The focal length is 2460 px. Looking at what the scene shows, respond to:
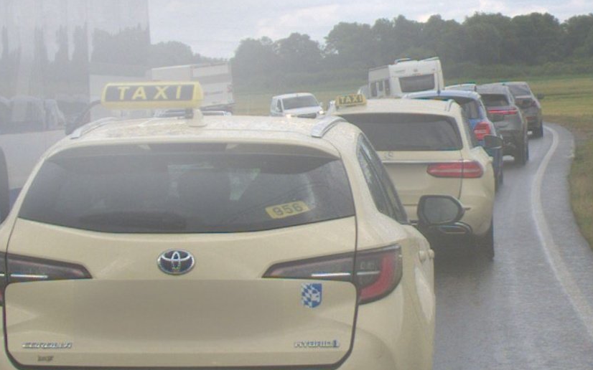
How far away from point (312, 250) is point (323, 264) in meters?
0.07

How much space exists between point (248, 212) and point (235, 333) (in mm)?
1965

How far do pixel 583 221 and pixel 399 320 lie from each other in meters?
19.8

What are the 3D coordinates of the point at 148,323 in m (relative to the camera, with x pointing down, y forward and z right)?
(0.47, 8.36, -0.50)

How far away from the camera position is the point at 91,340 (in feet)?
27.3

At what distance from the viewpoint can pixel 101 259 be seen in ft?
27.4

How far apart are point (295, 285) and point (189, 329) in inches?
15.2

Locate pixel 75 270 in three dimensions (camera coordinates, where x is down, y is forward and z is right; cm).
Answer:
(29, 834, -75)

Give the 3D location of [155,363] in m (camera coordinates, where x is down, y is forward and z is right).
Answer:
(0.60, 8.29, -0.48)

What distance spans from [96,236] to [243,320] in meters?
0.61

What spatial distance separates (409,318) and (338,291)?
0.28 m

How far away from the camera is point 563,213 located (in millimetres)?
29858

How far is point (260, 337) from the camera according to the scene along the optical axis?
8258 millimetres

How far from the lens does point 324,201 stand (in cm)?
905

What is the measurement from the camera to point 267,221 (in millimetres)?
10254

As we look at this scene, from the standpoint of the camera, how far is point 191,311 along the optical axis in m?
8.28

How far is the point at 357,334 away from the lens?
8.30m

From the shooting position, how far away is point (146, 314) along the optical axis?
8.36m
